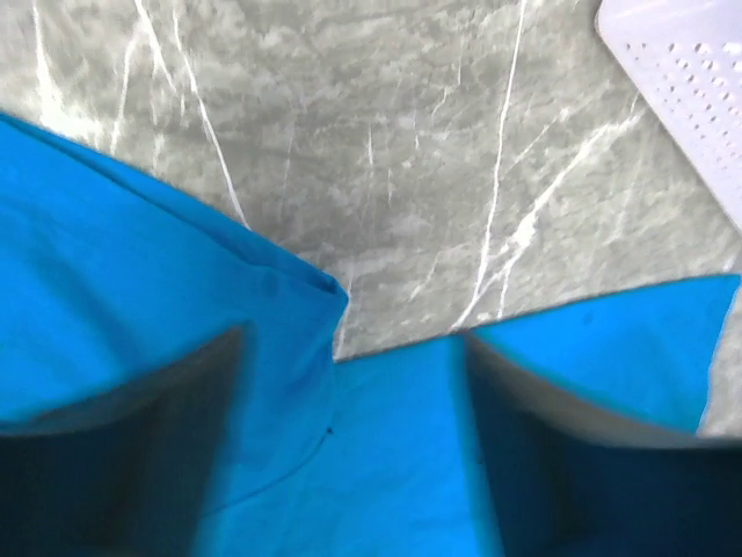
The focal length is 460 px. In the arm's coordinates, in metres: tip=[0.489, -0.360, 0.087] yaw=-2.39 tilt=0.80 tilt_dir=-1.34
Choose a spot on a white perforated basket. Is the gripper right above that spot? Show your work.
White perforated basket: at (678, 46)
Where the gripper would land: (292, 293)
Offset right in the image ≈ 0.160 m
Offset up in the image ≈ 0.109 m
Image right, in the arm's axes = (cos(yaw), sin(yaw)) = (cos(-2.39), sin(-2.39)) = (-0.731, -0.683)
Image up, in the arm's axes = (-sin(yaw), cos(yaw)) = (0.683, -0.731)
Move = offset right · image right + offset up · image up = 0.160 · (-0.731, -0.683) + 0.109 · (0.683, -0.731) = (-0.043, -0.189) m
Target = tip + move = (0.489, -0.360) + (-0.043, -0.189) = (0.446, -0.549) m
Length of the move = √((-0.043)² + (-0.189)²) = 0.194 m
Lined up (within 0.02 m)? 0.194 ≥ 0.02, so no
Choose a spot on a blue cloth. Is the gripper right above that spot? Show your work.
Blue cloth: at (122, 272)
Where the gripper would land: (292, 293)
Offset right in the image ≈ -0.067 m
Offset up in the image ≈ 0.015 m
Image right, in the arm's axes = (cos(yaw), sin(yaw)) = (cos(-2.39), sin(-2.39)) = (-0.731, -0.683)
Image up, in the arm's axes = (-sin(yaw), cos(yaw)) = (0.683, -0.731)
Move = offset right · image right + offset up · image up = -0.067 · (-0.731, -0.683) + 0.015 · (0.683, -0.731) = (0.059, 0.035) m
Target = tip + move = (0.489, -0.360) + (0.059, 0.035) = (0.548, -0.325) m
Length of the move = √(0.059² + 0.035²) = 0.069 m
Lined up (within 0.02 m)? 0.069 ≥ 0.02, so no
